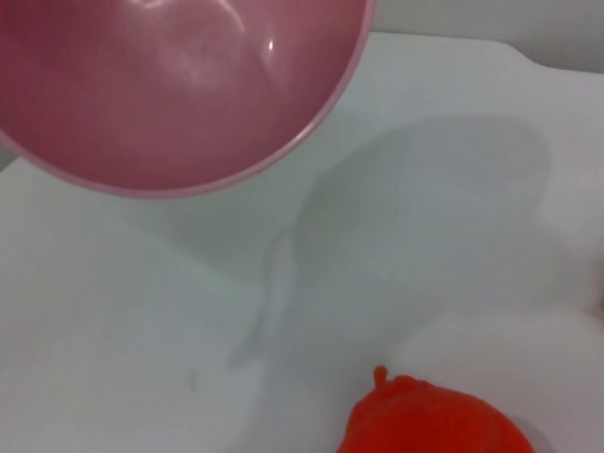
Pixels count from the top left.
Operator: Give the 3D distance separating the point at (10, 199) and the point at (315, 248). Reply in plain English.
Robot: The segment joining the point at (10, 199) and the point at (315, 248) has a length of 297 mm.
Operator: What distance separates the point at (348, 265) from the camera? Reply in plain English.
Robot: The camera is separated from the point at (348, 265) by 297 mm.
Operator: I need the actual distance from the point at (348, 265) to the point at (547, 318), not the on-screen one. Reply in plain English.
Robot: distance from the point at (348, 265) to the point at (547, 318) is roughly 99 mm
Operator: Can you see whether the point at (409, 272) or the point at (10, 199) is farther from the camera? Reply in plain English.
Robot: Of the pair the point at (409, 272) and the point at (10, 199), the one farther out is the point at (10, 199).
